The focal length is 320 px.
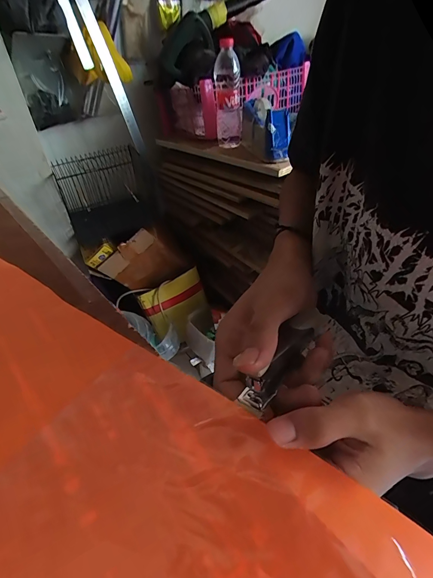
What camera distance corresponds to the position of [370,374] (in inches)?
11.71

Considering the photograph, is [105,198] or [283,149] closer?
[283,149]

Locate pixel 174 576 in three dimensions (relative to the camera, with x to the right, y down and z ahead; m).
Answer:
(-0.019, 0.128, 0.143)

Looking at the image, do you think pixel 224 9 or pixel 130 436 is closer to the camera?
pixel 130 436

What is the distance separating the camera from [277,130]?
66.9 centimetres

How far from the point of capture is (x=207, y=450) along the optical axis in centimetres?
18.3

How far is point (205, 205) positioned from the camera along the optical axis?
3.156ft

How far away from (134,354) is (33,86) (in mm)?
852

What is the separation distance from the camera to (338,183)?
26.5 cm

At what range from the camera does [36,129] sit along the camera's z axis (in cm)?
80.3

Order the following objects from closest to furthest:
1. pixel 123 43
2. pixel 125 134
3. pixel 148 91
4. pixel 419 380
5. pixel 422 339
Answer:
pixel 422 339
pixel 419 380
pixel 123 43
pixel 148 91
pixel 125 134

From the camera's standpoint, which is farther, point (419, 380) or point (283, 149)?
point (283, 149)

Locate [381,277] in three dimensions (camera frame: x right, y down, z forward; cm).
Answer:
(11.9, -0.8, 23.1)

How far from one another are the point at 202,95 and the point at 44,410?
0.823m

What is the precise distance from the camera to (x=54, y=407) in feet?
0.663

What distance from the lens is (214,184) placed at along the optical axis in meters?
0.874

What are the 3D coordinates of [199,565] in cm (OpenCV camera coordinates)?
(-0.8, 12.6, 14.6)

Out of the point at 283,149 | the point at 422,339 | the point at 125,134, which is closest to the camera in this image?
the point at 422,339

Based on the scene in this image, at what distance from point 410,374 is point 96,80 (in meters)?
0.919

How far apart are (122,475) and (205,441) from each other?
0.159 feet

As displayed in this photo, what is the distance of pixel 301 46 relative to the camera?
2.895 feet

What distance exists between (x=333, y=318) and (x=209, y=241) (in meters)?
0.757

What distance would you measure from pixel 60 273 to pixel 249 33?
1.001 m
